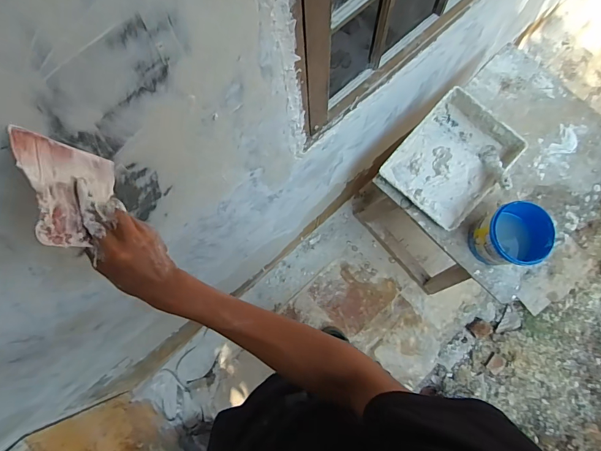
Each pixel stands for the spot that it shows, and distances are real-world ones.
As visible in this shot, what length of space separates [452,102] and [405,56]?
0.338 meters

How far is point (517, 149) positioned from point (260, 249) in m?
0.860

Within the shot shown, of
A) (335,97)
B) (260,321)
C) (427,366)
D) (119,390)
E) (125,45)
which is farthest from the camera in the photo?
(427,366)

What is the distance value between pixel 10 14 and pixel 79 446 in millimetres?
1191

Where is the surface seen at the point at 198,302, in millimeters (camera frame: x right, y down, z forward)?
(-118, 90, 423)

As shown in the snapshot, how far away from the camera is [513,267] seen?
1040 millimetres

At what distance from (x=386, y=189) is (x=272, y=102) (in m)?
0.585

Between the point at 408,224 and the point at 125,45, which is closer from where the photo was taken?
the point at 125,45

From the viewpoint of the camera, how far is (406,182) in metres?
1.068

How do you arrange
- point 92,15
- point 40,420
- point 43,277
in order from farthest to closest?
point 40,420
point 43,277
point 92,15

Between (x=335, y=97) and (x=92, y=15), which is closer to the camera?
(x=92, y=15)

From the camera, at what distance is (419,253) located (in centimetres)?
158.0

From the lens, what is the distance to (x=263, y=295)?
1.555 meters

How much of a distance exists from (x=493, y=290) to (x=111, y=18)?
1.085 meters

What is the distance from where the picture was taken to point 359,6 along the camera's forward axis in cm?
57.2

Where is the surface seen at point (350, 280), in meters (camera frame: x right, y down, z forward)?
(0.218, 0.241, 1.556)

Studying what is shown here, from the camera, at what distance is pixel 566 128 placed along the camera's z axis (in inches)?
44.91

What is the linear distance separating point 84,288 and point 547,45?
7.497 ft

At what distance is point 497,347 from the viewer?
1.615 meters

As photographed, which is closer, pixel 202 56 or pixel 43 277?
pixel 202 56

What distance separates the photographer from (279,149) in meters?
0.751

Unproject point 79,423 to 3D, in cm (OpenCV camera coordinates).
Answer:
(-67.3, 60.5, 111.0)

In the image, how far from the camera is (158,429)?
1376 millimetres
